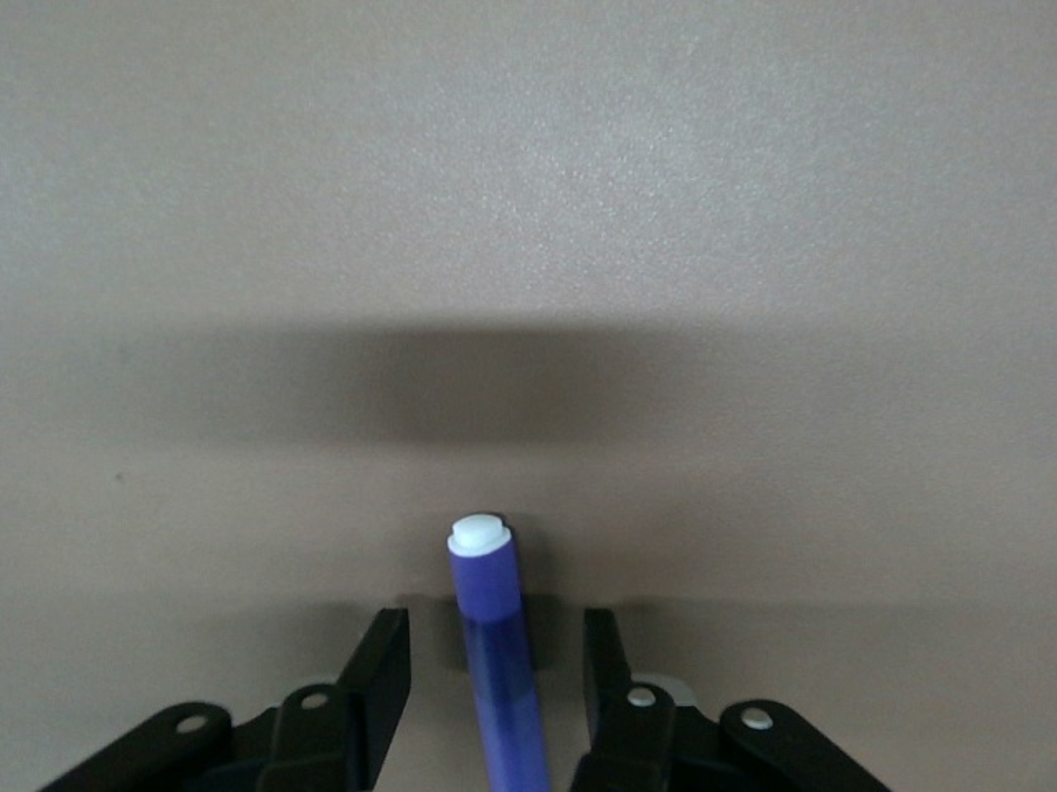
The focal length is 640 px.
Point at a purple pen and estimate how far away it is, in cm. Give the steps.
Position in the image: (501, 677)
Edges: (467, 659), (529, 650)
Size in the image = √((529 - 467)² + (659 - 650)²) = 63 px
Physical size ≈ 1.5 cm
Depth = focal length × physical size / size in the image = 640 × 1.5 / 63 = 15.2 cm
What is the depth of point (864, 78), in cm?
13.3
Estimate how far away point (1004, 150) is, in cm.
13.5
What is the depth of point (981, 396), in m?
0.146
